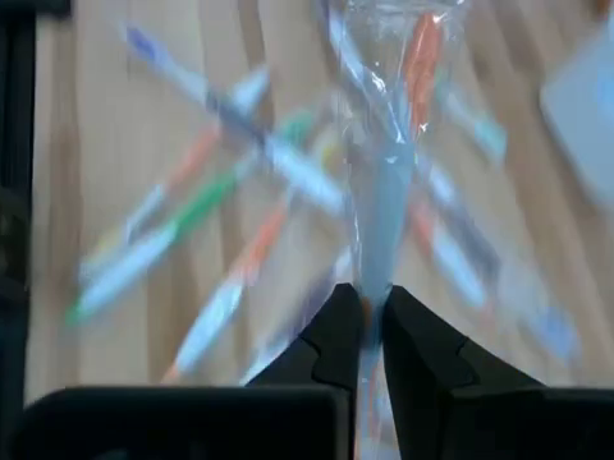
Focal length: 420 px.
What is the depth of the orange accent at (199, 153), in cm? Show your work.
Real span ≈ 4.8 cm
Edges: (177, 186), (218, 125)
Span in the image = √((218 - 177)² + (186 - 125)²) = 73 px
Distance from the camera = focal length · real span / span in the image = 420 · 4.8 / 73 = 27.6 cm
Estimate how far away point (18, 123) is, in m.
0.235
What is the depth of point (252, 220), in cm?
25.3
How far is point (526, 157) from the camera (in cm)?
33.4
